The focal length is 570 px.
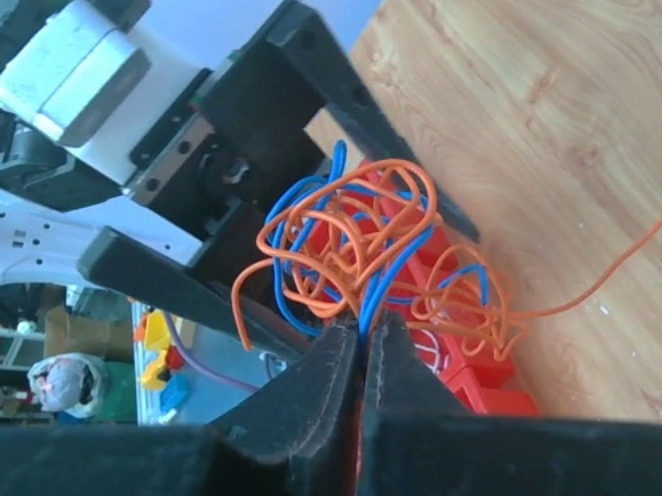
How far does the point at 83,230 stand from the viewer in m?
0.565

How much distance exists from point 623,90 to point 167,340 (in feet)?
2.703

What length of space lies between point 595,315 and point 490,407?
0.352ft

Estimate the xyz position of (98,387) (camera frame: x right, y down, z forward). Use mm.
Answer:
(-1189, 721, 3066)

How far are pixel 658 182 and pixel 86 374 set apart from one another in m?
3.116

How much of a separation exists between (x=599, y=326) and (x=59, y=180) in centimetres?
36.4

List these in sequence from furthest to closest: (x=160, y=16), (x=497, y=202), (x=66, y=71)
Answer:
(x=160, y=16), (x=497, y=202), (x=66, y=71)

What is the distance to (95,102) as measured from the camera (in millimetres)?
198

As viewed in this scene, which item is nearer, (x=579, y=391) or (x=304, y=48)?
(x=304, y=48)

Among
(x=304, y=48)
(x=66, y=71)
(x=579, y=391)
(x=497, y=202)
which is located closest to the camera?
(x=66, y=71)

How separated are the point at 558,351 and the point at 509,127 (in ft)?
0.691

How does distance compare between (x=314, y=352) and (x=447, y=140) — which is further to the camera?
(x=447, y=140)

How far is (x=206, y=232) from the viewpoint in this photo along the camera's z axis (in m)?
0.276

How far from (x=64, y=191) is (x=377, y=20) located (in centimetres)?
52.6

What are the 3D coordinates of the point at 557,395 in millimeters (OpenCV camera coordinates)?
(171, 111, 415)

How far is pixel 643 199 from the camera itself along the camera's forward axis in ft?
1.284

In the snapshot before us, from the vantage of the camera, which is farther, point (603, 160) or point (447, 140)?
point (447, 140)

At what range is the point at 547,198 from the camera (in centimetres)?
46.2

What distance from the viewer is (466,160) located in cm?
54.9

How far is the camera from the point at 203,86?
233mm

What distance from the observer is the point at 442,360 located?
0.441m

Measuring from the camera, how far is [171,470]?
1.32 inches

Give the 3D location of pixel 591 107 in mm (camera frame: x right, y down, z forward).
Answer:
(212, -114, 445)
